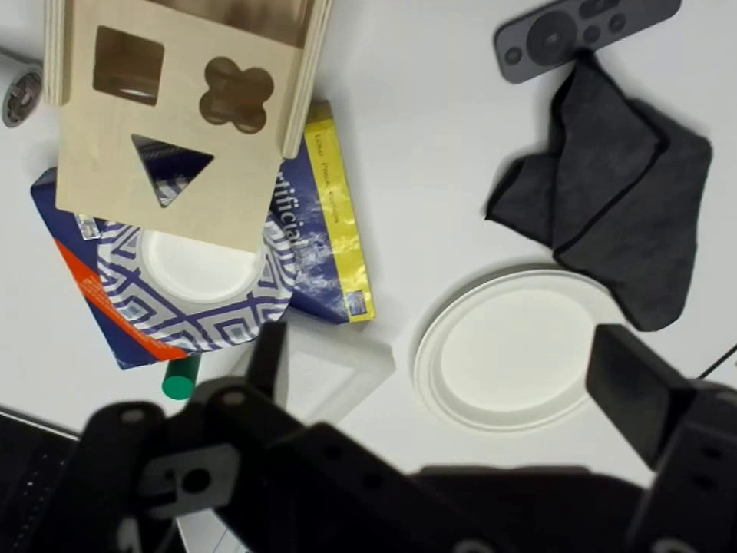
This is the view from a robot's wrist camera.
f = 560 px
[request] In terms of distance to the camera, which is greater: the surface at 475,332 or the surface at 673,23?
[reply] The surface at 475,332.
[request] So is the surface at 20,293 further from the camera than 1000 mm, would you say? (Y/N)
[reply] N.
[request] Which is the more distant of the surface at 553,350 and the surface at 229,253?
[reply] The surface at 553,350.
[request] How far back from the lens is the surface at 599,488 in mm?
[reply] 95 mm.
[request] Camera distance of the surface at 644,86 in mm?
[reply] 476 mm.
